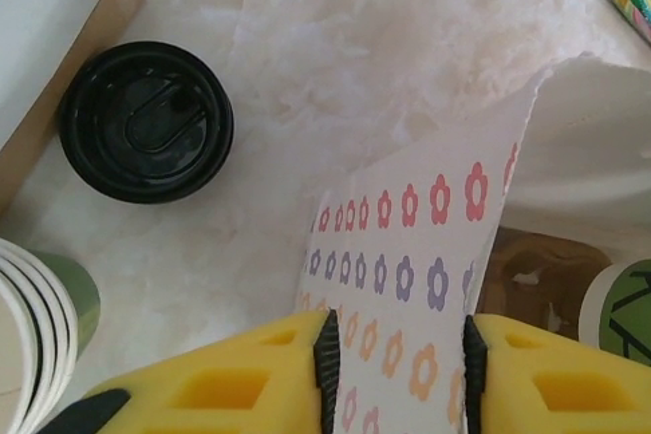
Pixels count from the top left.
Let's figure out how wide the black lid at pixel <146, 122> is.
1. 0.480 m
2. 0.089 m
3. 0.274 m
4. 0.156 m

2.

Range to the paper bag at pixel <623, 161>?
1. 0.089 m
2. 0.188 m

2.

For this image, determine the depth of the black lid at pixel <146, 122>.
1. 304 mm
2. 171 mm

1.

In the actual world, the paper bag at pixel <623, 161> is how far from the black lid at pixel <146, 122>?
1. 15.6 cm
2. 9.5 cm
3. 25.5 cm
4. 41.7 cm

3.

